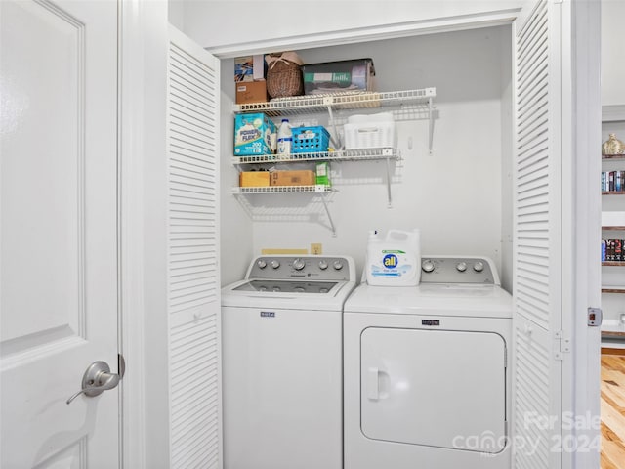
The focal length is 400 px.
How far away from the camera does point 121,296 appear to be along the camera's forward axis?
116 centimetres

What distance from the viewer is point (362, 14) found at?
186 cm

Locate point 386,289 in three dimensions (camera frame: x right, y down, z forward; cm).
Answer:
(42, 32, 230)

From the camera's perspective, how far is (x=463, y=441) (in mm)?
1829

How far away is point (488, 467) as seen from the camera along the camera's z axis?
1813mm

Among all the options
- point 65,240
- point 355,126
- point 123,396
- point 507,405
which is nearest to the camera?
point 65,240

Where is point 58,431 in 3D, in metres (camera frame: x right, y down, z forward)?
(-0.60, 0.46, 0.94)

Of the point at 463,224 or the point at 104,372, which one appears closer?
the point at 104,372

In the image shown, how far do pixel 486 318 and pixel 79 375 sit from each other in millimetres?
1591

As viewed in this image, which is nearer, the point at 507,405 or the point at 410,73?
the point at 507,405

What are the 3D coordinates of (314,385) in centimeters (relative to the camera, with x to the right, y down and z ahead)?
(1, 75, 198)

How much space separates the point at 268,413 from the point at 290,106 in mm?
1786

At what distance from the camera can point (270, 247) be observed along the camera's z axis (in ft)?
9.62

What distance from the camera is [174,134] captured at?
1731mm

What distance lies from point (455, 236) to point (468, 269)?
0.28 meters

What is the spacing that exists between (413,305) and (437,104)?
4.78ft

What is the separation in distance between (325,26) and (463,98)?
116cm

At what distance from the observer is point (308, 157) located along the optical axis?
252 centimetres

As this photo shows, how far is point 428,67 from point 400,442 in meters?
2.26

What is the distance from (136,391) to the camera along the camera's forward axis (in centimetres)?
120

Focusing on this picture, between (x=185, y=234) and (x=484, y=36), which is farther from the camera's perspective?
(x=484, y=36)

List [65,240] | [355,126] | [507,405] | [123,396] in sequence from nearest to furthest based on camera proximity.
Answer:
[65,240] < [123,396] < [507,405] < [355,126]

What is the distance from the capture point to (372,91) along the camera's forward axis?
262 centimetres
